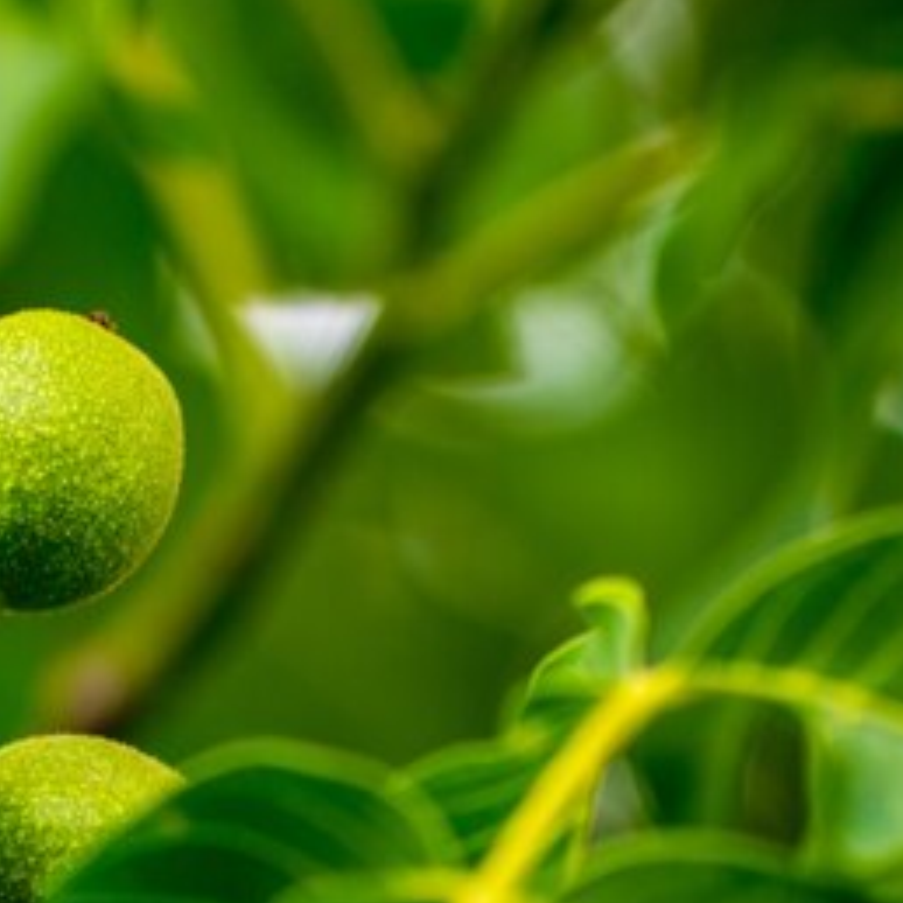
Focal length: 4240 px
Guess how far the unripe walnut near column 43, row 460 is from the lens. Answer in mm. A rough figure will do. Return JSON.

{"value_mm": 519}

